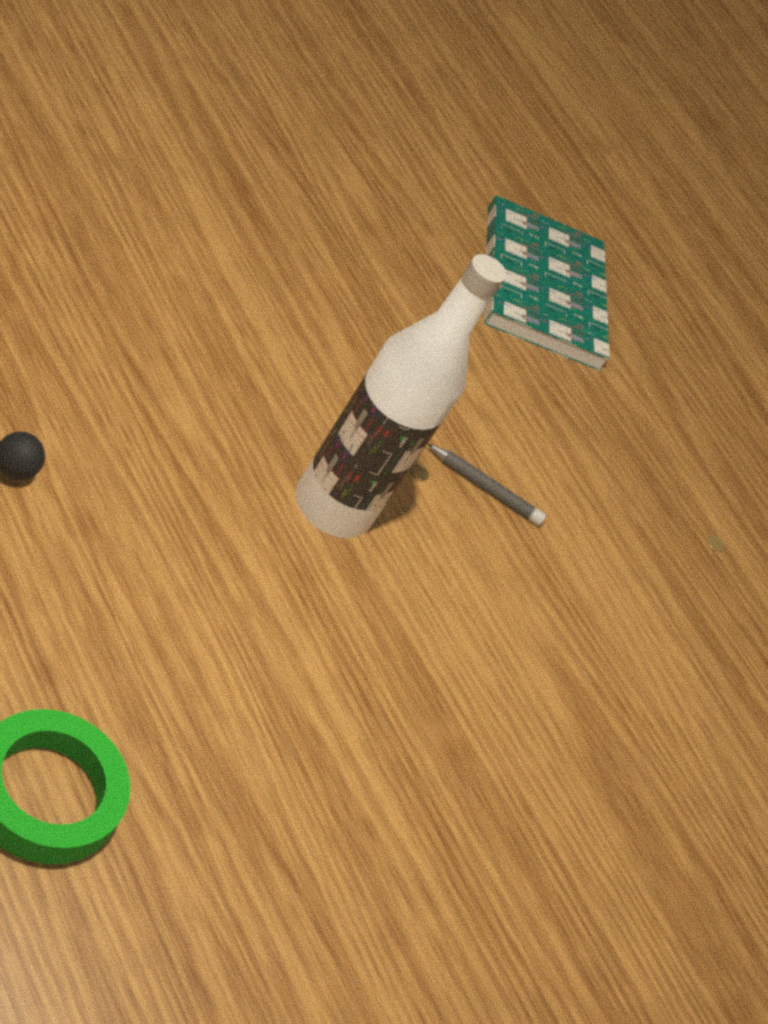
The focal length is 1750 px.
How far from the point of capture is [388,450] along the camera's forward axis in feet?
4.805

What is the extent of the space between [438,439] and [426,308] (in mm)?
187

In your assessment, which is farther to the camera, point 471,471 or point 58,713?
point 471,471

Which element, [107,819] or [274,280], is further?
[274,280]

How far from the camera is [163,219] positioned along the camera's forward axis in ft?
5.632

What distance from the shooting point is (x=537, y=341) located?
6.078 feet

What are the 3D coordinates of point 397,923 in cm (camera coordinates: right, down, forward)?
(1.0, 31.0, 131.6)

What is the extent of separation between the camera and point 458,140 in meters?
2.041

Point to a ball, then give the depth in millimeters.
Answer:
(21, 455), 1398 millimeters

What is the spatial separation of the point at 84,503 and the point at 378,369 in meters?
0.266

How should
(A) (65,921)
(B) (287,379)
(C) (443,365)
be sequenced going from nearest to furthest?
(A) (65,921), (C) (443,365), (B) (287,379)

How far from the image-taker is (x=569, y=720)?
5.012 feet

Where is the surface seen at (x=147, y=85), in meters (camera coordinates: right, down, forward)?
(-0.249, -0.450, 1.844)

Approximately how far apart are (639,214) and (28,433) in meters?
0.966

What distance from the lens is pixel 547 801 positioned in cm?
145.8

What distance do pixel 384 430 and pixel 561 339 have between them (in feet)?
1.484

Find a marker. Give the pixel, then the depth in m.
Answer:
(489,485), 1.661 m

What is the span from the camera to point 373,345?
1735mm

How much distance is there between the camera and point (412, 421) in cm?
144.0
